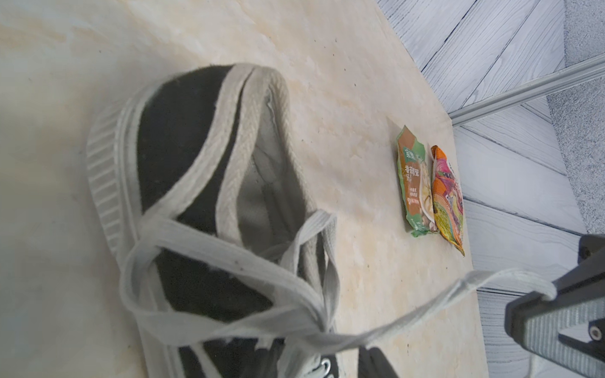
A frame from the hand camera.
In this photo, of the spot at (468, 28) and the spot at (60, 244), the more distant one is the spot at (468, 28).
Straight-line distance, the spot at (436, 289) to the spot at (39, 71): 47.6 centimetres.
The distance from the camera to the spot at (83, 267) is 12.1 centimetres.
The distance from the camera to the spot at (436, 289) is 42.7 centimetres.
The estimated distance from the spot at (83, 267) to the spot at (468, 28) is 68.0 centimetres.
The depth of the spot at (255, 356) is 8.5 centimetres.
